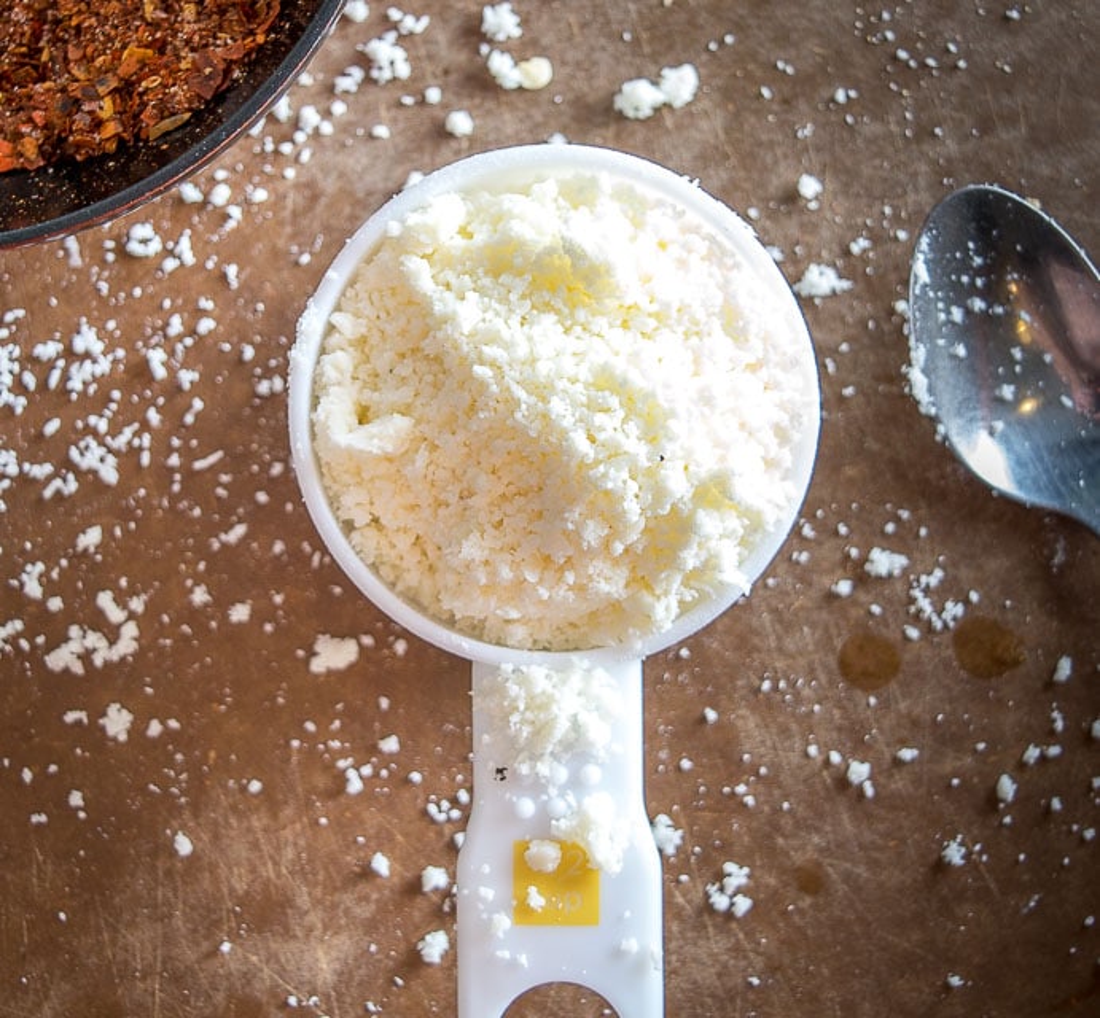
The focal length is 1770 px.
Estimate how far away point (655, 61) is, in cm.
28.6
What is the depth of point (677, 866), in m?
0.280
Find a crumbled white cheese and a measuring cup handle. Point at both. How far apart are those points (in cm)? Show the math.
Crumbled white cheese: at (557, 411), depth ≈ 23.4 cm
Measuring cup handle: at (569, 896), depth ≈ 26.4 cm
Difference in the image plane ≈ 7.1 cm
Depth difference = 26.4 − 23.4 = 3.0 cm
Total distance = √(difference in the image plane² + depth difference²) = √(7.1² + 3.0²) = 7.7 cm
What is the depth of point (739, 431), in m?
0.245
